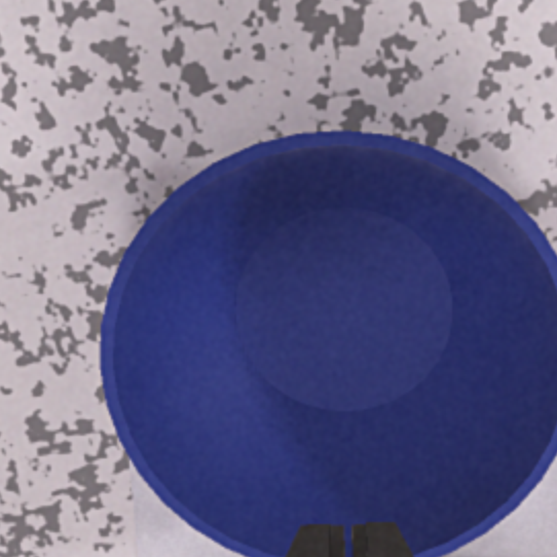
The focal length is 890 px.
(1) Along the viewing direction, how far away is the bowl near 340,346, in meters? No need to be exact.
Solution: 0.24m
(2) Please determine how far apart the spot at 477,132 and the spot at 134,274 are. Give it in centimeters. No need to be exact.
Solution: 9cm
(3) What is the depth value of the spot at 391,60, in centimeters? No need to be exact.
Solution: 22cm
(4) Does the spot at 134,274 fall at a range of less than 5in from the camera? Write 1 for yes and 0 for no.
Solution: 0
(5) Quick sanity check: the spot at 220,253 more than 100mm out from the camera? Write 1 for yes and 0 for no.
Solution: 1
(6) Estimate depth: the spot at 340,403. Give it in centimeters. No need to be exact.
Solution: 24cm
